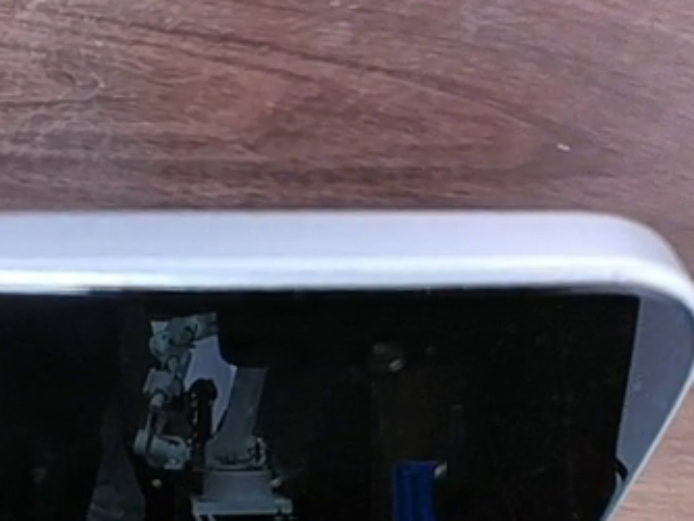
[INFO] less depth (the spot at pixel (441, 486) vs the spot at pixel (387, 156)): the spot at pixel (441, 486)
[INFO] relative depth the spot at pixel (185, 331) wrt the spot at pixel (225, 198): -5.4 inches
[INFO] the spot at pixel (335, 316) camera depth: 2.3 inches
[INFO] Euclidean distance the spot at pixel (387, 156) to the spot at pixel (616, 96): 3.0 inches
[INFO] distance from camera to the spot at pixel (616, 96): 8.1 inches
